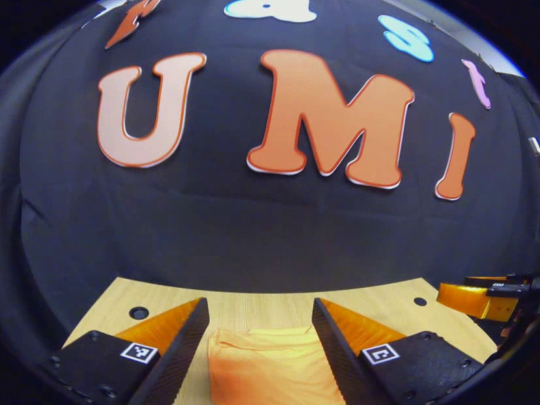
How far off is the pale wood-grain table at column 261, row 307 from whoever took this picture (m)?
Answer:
0.482 metres
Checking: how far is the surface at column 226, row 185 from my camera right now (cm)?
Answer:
40.5 centimetres
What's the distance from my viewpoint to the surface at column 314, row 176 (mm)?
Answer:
413 millimetres
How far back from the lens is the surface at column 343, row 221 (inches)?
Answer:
17.9 inches
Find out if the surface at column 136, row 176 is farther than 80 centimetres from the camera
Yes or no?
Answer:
no
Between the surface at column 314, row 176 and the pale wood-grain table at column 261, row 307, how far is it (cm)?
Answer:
39.1 centimetres
